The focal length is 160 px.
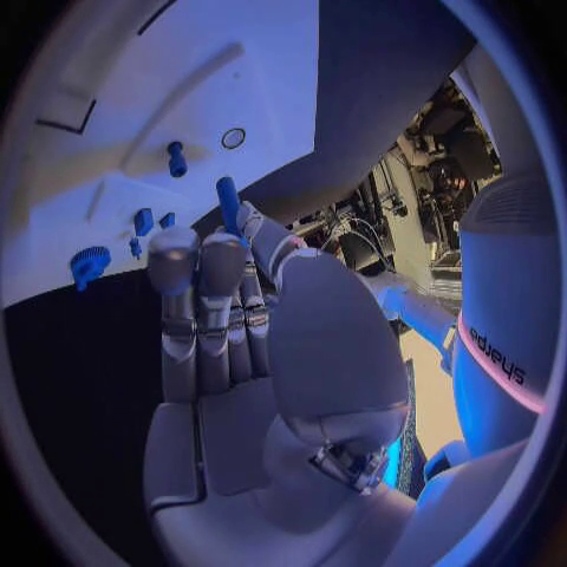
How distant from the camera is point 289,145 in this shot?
17.2cm

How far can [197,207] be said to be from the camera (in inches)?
8.05

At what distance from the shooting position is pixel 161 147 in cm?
8.3

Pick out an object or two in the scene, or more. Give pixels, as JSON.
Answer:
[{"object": "white casing", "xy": [502, 354]}]

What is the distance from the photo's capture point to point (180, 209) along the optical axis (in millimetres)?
180

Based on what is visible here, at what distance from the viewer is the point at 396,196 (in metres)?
1.201

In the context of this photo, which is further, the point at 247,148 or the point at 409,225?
the point at 409,225

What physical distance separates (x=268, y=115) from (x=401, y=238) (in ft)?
9.670

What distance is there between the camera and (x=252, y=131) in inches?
4.92

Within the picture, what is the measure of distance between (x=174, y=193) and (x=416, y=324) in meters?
0.612

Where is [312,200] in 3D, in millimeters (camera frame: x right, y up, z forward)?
(98, 201, 460)

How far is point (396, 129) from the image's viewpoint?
0.190 metres

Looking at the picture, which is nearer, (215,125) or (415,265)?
(215,125)

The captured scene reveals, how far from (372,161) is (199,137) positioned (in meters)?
0.383

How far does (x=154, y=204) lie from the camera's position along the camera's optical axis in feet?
0.449

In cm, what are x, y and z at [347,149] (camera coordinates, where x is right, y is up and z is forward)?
(11.8, 18.6, 22.9)

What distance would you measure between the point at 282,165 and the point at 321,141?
6.4 cm
